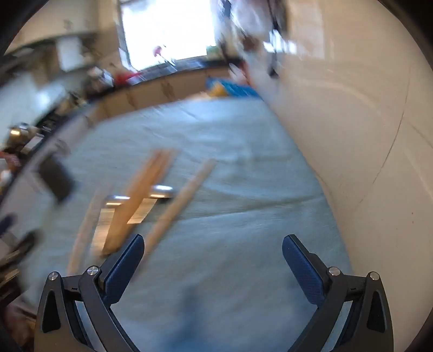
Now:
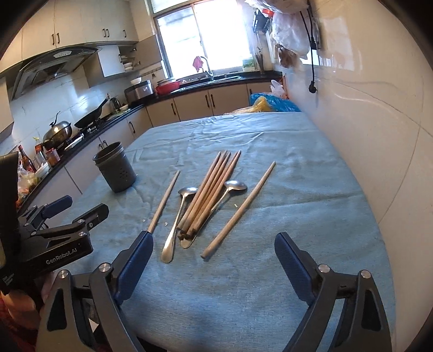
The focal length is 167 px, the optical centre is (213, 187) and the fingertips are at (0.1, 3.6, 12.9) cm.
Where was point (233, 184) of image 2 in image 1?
[161, 190]
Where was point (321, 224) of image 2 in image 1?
[262, 241]
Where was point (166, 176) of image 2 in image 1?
[102, 182]
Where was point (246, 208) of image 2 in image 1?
[170, 221]
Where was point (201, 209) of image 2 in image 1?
[124, 222]
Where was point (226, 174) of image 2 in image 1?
[155, 178]
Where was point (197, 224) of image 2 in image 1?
[119, 240]
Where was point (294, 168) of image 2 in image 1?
[237, 166]
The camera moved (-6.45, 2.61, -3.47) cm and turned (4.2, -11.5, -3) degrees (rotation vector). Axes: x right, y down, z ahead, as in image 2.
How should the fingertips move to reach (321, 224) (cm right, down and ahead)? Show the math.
Match in image 1: (262, 241)
Lens distortion: too large to triangulate
Depth ~ 19.3 cm
Right of the camera ~ 15.2 cm
Down from the camera ~ 5.2 cm
From the fingertips = (right, down, depth) - fingertips = (15.2, 5.2, 19.3) - (0.1, 3.6, 12.9) = (15.1, 1.6, 6.4) cm
Between the fingers? no
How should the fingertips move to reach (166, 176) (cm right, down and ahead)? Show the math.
Match in image 1: (102, 182)
Lens distortion: too large to triangulate
Depth ~ 36.6 cm
Right of the camera ~ -10.5 cm
Down from the camera ~ -2.3 cm
From the fingertips = (right, down, depth) - fingertips = (-10.5, -2.3, 36.6) - (0.1, 3.6, 12.9) = (-10.6, -5.9, 23.7) cm
Between the fingers? no
